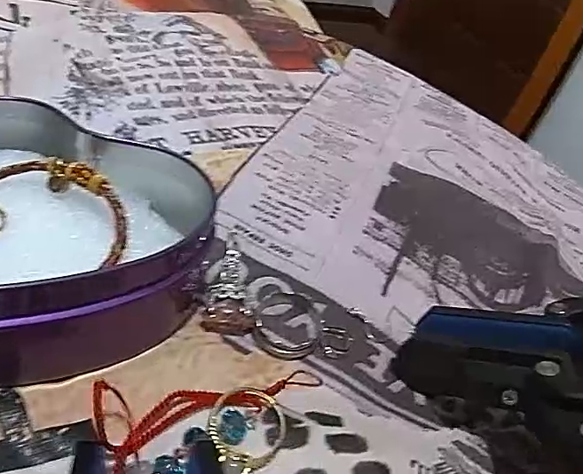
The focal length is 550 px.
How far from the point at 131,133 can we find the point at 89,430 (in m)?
0.137

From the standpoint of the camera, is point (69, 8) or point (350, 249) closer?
point (350, 249)

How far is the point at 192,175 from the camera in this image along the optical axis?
0.162m

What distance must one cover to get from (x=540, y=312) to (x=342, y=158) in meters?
0.111

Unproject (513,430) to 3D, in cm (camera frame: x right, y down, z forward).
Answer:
(7.0, 5.4, 14.9)

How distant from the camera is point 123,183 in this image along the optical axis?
0.524 feet

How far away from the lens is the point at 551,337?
0.491 ft

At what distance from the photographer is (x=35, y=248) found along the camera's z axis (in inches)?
5.20

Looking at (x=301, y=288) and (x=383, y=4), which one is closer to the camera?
(x=301, y=288)

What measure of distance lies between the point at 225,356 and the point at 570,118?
3.991ft

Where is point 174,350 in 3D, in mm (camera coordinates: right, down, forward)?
(-32, 32, 148)

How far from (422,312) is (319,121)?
123 mm

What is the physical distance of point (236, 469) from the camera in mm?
118

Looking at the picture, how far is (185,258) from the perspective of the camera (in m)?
0.140

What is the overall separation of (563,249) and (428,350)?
0.141 meters

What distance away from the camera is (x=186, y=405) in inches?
5.21

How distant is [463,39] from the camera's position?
1.915 m

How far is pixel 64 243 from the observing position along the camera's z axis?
0.447 ft

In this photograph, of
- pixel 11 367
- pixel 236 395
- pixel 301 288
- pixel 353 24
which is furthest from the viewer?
pixel 353 24

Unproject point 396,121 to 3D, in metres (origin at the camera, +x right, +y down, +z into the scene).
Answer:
(0.060, -0.065, 0.297)

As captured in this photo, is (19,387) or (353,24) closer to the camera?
(19,387)

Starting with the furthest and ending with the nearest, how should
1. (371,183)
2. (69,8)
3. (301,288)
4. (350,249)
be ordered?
(69,8) > (371,183) > (350,249) > (301,288)
